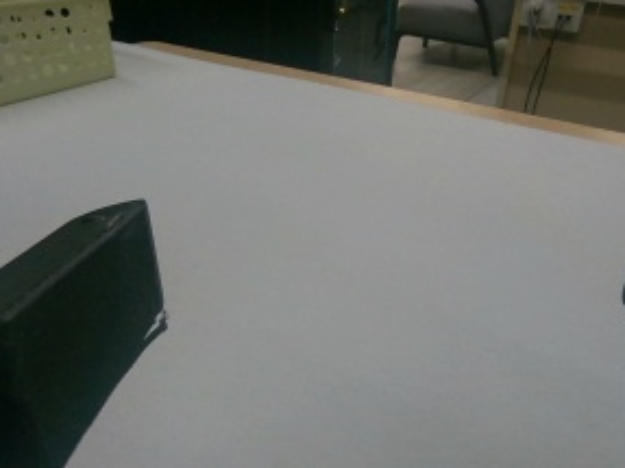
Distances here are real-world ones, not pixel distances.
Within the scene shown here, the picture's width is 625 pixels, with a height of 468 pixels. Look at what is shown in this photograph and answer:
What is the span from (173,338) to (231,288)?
3.6cm

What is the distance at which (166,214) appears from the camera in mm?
283

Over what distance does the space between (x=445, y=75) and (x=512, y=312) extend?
10.777ft

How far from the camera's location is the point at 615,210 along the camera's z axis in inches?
11.14

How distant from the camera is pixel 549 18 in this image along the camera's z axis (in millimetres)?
1321

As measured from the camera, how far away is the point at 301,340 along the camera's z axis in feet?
0.649

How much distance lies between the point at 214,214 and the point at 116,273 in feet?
0.690

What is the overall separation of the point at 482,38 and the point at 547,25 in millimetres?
1891

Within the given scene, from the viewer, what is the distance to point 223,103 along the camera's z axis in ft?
1.497

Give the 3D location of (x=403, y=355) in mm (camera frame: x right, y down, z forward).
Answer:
(37, 49, 189)

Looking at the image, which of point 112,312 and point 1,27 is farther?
point 1,27

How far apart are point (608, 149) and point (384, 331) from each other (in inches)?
11.50

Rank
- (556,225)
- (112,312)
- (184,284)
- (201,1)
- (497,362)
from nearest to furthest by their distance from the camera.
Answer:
(112,312)
(497,362)
(184,284)
(556,225)
(201,1)

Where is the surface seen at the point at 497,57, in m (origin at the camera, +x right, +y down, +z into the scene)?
(1.355, -1.291, 3.315)

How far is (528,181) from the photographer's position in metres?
0.318

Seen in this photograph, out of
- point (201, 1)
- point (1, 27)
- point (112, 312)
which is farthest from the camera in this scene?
point (201, 1)

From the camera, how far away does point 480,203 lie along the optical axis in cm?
29.3

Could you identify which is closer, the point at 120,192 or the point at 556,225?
the point at 556,225

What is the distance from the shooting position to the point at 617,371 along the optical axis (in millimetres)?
178

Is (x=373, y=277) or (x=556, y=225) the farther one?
(x=556, y=225)

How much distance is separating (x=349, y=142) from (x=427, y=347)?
22.3 centimetres

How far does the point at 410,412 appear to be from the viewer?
0.167 meters

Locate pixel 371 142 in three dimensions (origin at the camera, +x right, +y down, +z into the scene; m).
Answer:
(0.048, -0.074, 0.380)
